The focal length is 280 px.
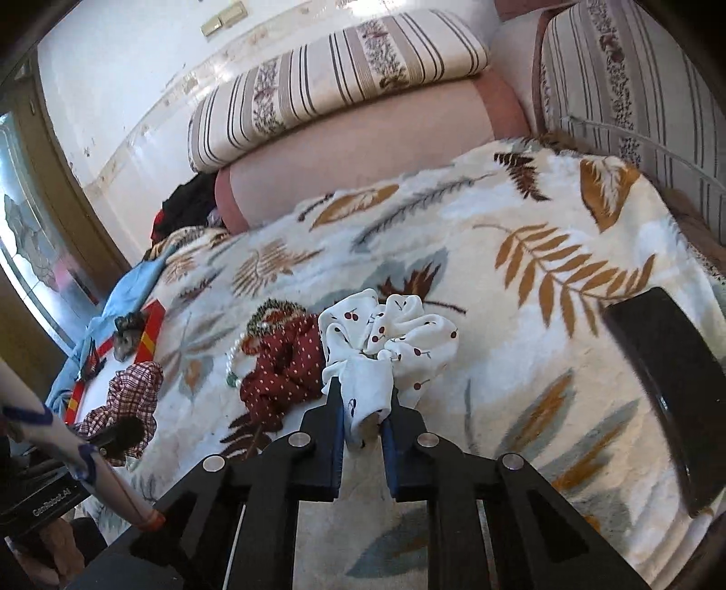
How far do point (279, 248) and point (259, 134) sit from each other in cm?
30.9

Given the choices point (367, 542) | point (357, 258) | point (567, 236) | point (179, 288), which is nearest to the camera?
point (367, 542)

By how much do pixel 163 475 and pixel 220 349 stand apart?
0.511 feet

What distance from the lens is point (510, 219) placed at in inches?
9.82

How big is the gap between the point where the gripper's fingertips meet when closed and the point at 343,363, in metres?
0.020

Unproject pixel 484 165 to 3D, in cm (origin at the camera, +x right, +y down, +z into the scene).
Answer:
(21.1, -24.7, 38.4)

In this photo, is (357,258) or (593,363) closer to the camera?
(593,363)

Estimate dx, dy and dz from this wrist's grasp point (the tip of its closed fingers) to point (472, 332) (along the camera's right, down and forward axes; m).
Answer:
(0.077, -0.023, 0.051)

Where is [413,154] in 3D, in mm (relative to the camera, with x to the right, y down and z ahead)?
(112, -327, 499)

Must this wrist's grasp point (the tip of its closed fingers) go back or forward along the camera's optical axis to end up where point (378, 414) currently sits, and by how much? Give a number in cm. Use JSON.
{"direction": "back", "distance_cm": 3.7}

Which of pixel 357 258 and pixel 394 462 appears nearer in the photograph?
pixel 394 462

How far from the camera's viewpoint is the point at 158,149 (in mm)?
746

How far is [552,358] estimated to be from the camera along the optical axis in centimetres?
13.9

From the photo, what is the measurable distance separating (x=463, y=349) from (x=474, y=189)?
25.9 centimetres

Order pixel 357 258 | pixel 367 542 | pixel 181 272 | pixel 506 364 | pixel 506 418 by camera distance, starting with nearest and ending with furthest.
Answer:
pixel 367 542
pixel 506 418
pixel 506 364
pixel 357 258
pixel 181 272

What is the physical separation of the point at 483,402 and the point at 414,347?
0.063 metres

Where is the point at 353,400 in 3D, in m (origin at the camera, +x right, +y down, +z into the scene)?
(-0.002, 0.032, 0.100)

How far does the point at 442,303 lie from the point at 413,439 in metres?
0.151

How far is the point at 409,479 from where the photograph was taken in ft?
0.210

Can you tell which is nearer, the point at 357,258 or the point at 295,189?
the point at 357,258

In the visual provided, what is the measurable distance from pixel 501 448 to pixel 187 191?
3.358 feet

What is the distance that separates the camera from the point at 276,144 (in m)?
0.534

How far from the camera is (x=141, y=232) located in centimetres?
103.3

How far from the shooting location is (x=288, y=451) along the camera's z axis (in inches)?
2.75

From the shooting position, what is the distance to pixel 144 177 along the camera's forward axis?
0.827 metres

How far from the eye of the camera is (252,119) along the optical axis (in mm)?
465

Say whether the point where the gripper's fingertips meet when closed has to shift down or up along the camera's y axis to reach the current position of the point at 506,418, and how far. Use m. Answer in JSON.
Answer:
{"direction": "down", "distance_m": 0.021}
